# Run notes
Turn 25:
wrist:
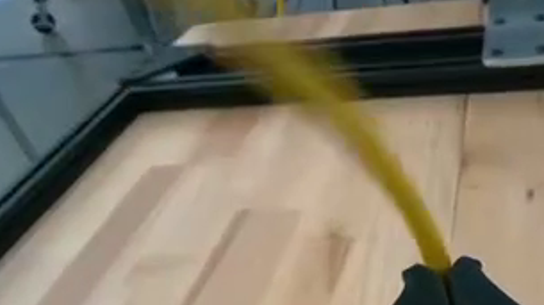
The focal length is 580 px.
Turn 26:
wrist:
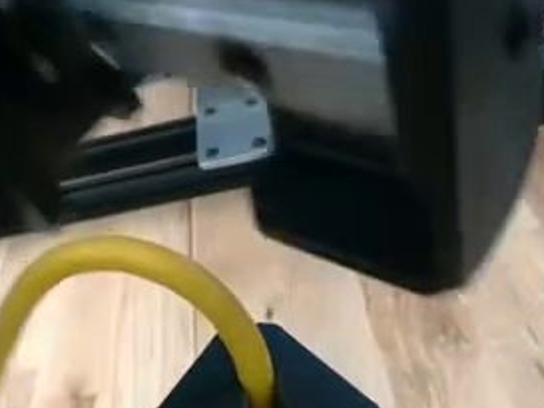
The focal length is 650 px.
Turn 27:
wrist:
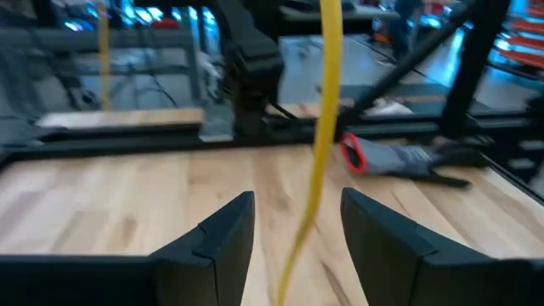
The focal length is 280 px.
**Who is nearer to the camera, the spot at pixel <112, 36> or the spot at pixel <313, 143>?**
The spot at pixel <313, 143>.

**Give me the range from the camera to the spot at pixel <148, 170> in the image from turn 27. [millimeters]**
About 403 mm.

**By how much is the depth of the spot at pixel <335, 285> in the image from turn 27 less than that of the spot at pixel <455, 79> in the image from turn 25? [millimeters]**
140 mm.

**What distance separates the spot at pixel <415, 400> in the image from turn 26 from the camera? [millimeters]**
About 284 mm.

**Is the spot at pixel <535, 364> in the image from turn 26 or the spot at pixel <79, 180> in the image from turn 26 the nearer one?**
The spot at pixel <535, 364> in the image from turn 26.

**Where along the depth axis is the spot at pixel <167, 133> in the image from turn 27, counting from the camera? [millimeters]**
About 470 mm.

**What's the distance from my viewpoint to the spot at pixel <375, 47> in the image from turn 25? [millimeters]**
About 453 mm.

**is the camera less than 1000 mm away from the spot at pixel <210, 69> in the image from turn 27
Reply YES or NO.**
NO.

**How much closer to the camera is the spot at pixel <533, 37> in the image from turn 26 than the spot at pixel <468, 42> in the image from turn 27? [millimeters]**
359 mm.

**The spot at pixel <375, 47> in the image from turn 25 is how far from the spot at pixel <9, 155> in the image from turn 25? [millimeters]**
About 2126 mm.

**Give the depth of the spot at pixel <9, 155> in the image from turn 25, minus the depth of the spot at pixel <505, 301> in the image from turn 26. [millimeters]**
2003 mm.

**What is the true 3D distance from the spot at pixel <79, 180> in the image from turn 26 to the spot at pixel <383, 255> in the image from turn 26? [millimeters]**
About 407 mm.

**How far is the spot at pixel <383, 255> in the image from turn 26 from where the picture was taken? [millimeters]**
About 70 mm.

